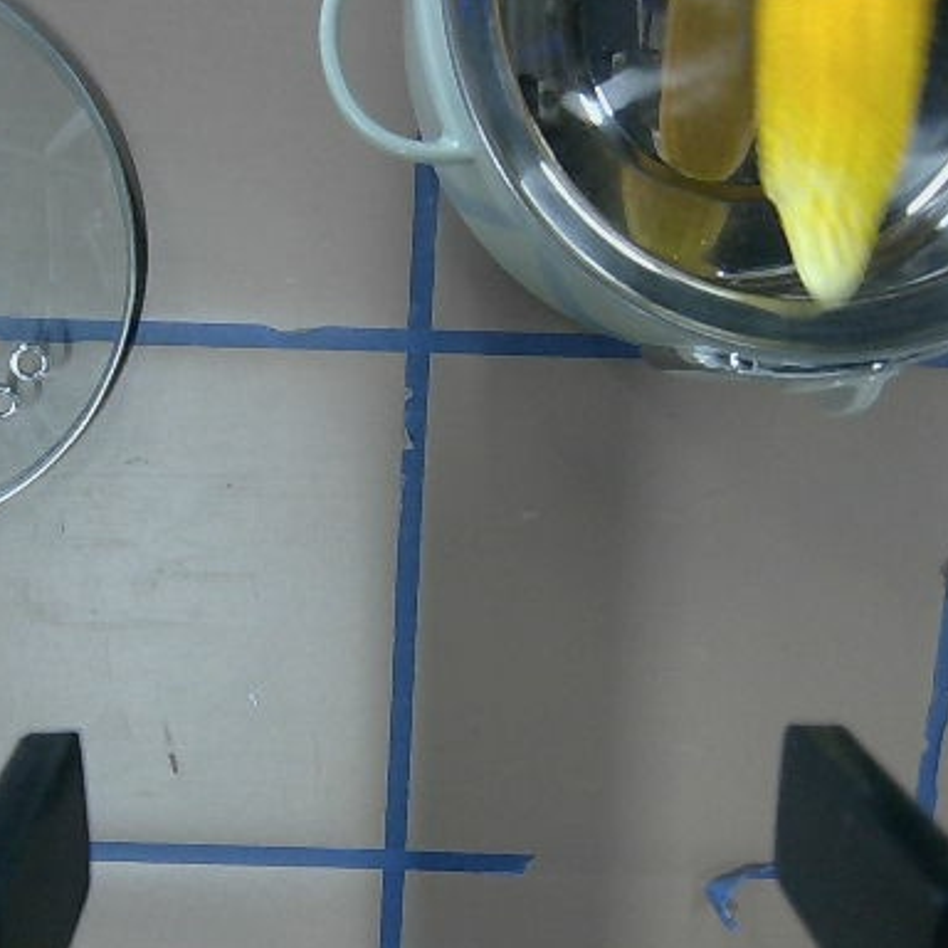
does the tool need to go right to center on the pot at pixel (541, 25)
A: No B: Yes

B

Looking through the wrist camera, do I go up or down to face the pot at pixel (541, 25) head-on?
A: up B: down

A

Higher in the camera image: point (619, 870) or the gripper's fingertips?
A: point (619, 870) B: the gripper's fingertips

B

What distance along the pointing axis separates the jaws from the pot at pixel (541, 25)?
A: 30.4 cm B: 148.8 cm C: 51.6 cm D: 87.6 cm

A

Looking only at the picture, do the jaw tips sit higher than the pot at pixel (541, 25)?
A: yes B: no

B

